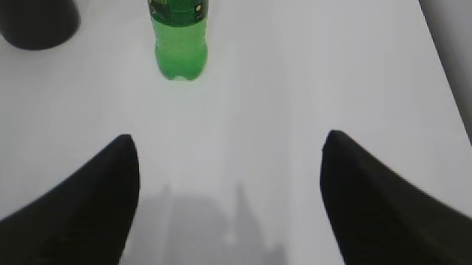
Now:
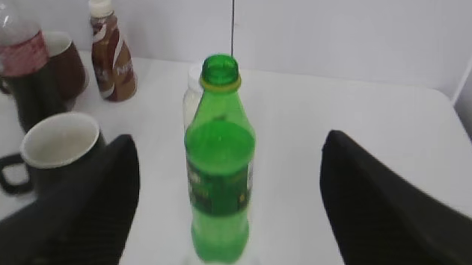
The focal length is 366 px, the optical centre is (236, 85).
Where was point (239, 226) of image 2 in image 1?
[198, 41]
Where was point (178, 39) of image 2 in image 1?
out of view
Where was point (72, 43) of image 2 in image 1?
out of view
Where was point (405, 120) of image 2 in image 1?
out of view
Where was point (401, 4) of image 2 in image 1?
out of view
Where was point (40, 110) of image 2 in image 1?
out of view
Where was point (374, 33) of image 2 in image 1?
out of view
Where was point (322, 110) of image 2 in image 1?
out of view
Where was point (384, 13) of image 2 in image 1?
out of view
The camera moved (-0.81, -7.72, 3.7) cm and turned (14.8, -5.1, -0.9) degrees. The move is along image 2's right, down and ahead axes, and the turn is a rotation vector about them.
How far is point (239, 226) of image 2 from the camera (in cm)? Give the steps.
Same point in image 1: (198, 41)
Lens distortion: small
With the camera's turn undone = (198, 41) rotated by (-14.8, 5.1, 0.9) degrees = (231, 136)
Parallax in y = 136 - 226 = -90 px
Pixels from centre = 136 - 85 = 51 px
Depth = (focal length × move down - pixels from centre × move ahead) / parallax = (366 × (-7.72) - 51 × 3.7) / (-90) = (-2825.52 - 188.7) / (-90) = -3014.22 / (-90) = 33.5 cm
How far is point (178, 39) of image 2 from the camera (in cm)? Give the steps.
Same point in image 1: out of view, so can't triangulate
Depth by eye ≈ 63.0 cm
